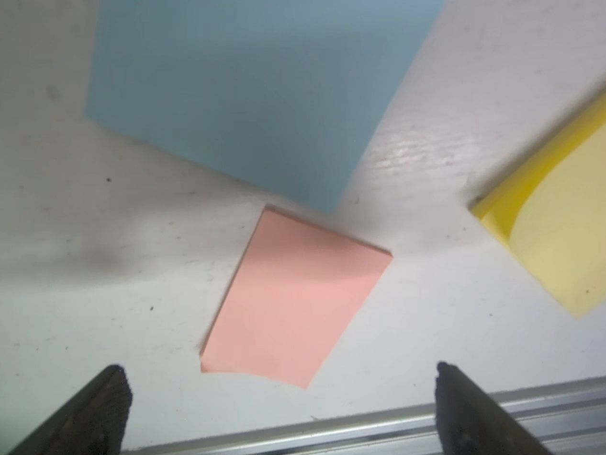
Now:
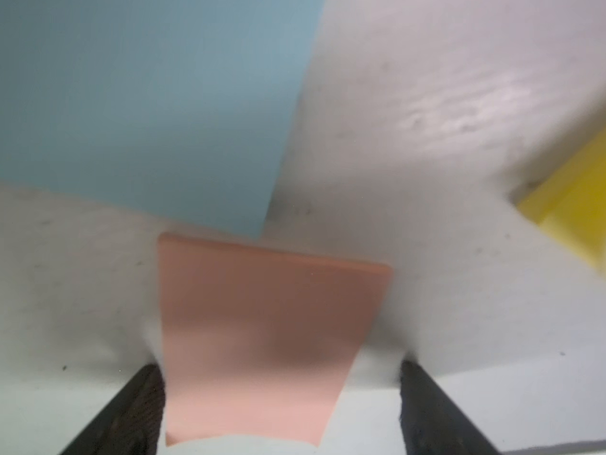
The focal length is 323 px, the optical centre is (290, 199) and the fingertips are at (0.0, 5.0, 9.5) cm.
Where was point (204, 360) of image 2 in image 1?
[252, 305]
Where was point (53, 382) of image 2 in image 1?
[136, 322]
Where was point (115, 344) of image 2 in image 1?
[196, 290]
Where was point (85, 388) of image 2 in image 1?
[159, 329]
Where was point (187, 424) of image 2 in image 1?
[217, 358]
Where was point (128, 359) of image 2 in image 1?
[202, 305]
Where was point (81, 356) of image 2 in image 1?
[168, 299]
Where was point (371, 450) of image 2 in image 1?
[358, 398]
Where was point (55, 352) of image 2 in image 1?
[152, 292]
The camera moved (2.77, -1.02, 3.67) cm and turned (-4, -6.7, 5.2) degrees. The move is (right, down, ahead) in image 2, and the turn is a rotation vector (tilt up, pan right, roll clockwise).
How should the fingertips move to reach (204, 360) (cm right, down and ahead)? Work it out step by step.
In image 1: (252, 305)
Lens distortion: small
Without the rotation = (252, 305) rotated by (4, 6.7, -5.2) degrees = (299, 281)
Shift in x = 299 - 204 = 95 px
Pixels from centre = 299 - 290 = 9 px
Depth = (focal length · move right - pixels from centre · move ahead) / shift = (323 · 2.77 - 9 · 3.67) / 95 = (894.71 - 33.03) / 95 = 861.68 / 95 = 9.1 cm
Right of the camera ≈ -2.4 cm
Down from the camera ≈ 4.2 cm
Offset = (right, down, depth) - fingertips = (-2.4, 4.2, 9.1) - (0.0, 5.0, 9.5) = (-2.4, -0.8, -0.4) cm
Between the fingers? maybe
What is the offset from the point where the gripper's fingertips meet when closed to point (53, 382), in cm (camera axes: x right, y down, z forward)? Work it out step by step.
In image 1: (136, 322)
Lens distortion: small
Without the rotation = (136, 322) rotated by (4, 6.7, -5.2) degrees = (193, 303)
Shift in x = 193 - 53 = 140 px
Pixels from centre = 193 - 290 = -97 px
Depth = (focal length · move right - pixels from centre · move ahead) / shift = (323 · 2.77 - (-97) · 3.67) / 140 = (894.71 - (-355.99)) / 140 = 1250.7 / 140 = 8.9 cm
Right of the camera ≈ -6.6 cm
Down from the camera ≈ 4.8 cm
Offset = (right, down, depth) - fingertips = (-6.6, 4.8, 8.9) - (0.0, 5.0, 9.5) = (-6.6, -0.2, -0.6) cm
Between the fingers? no
